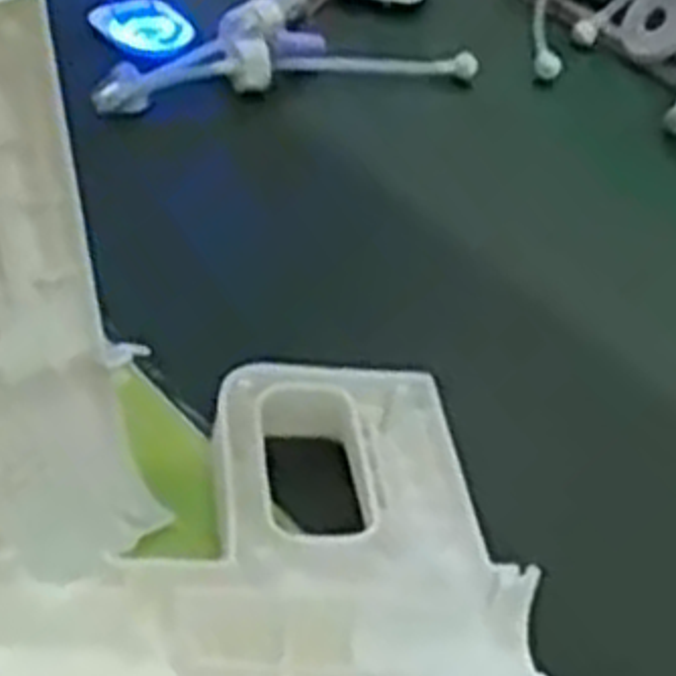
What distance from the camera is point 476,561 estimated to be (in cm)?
49.4

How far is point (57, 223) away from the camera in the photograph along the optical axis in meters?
0.474

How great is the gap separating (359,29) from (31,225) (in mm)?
428

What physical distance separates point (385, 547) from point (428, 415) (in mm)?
88

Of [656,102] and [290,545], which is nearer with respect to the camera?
[290,545]

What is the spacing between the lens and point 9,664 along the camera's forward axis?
450mm

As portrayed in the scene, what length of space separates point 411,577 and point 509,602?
3.2 cm

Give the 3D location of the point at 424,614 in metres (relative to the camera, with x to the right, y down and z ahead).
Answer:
(0.027, 0.087, 0.476)

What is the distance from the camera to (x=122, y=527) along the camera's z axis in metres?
0.495

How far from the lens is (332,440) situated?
0.570 meters

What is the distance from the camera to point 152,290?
819 mm

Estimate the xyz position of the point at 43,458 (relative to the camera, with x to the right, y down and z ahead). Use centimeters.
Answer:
(-9.3, 3.8, 47.2)

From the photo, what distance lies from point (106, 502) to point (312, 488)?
4.19 inches

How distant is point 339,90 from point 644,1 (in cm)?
19.1

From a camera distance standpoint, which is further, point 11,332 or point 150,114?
point 150,114

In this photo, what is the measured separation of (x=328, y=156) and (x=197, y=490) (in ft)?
1.002

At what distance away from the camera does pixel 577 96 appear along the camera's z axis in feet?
2.781

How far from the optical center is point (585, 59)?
0.873 m

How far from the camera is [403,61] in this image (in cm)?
83.3

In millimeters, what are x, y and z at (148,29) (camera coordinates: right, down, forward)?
(-102, -166, 825)

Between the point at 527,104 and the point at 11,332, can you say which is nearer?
the point at 11,332
